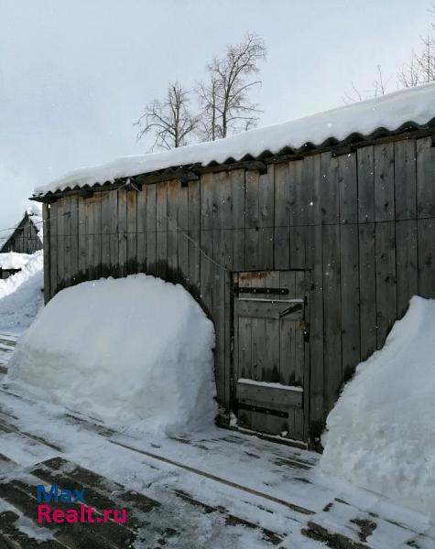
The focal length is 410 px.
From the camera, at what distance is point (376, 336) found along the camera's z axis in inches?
184

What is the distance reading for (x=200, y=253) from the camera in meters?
6.27

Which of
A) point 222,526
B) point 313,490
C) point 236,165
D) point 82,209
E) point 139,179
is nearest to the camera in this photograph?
point 222,526

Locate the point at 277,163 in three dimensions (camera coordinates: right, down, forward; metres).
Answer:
(0.80, -1.48, 5.48)

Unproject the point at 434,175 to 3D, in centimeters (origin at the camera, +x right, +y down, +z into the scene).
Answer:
(229, -105, 435)

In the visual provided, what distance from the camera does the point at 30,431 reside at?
5.42 meters

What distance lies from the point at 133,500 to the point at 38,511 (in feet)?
2.57

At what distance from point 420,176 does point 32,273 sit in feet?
72.9

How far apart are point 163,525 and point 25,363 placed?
17.9ft

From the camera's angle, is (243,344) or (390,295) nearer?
(390,295)

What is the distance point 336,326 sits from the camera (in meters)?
4.96

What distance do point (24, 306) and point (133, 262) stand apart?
1523cm

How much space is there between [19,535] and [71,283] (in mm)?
5656

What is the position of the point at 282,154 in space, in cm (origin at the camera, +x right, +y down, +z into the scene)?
(81, -151, 516)

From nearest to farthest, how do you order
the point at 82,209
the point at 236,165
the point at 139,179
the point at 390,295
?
the point at 390,295 → the point at 236,165 → the point at 139,179 → the point at 82,209

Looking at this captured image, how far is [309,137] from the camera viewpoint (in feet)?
16.1

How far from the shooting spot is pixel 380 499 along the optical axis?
3.67 meters

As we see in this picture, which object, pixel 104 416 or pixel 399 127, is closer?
pixel 399 127

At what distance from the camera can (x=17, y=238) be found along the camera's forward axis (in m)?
39.1

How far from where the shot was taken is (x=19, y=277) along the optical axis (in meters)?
22.2

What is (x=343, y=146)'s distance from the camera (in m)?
4.85

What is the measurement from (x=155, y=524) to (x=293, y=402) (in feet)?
8.15

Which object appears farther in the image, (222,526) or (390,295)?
(390,295)
